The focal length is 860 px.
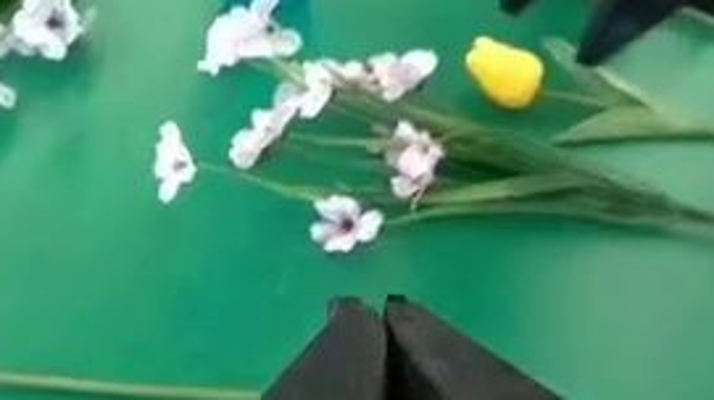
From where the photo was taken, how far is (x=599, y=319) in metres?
0.394

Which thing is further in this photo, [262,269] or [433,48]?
[433,48]

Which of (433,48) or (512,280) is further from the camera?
(433,48)

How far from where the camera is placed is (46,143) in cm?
43.3

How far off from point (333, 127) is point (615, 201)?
15.3cm

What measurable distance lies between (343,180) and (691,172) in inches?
7.61

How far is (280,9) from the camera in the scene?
0.545 m

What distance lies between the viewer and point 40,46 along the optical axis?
0.431 metres

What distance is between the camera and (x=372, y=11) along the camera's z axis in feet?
1.826

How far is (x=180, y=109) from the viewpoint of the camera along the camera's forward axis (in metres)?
0.464

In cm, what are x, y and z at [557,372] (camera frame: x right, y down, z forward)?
(8.5, 7.4, 37.0)

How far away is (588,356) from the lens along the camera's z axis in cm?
37.8

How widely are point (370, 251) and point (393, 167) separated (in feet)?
0.182

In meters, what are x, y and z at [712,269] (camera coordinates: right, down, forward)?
(0.172, 0.034, 0.425)

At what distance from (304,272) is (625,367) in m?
0.147

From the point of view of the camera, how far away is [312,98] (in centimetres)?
42.2

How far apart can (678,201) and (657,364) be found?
11.3 cm

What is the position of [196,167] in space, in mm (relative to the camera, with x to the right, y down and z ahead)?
(-83, -17, 433)

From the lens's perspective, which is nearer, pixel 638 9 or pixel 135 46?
pixel 638 9

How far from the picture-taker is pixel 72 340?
0.350 meters

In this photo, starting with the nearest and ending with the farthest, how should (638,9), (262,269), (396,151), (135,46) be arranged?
(638,9) → (262,269) → (396,151) → (135,46)

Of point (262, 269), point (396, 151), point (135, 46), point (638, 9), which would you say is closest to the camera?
point (638, 9)

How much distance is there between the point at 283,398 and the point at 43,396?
11.28 inches
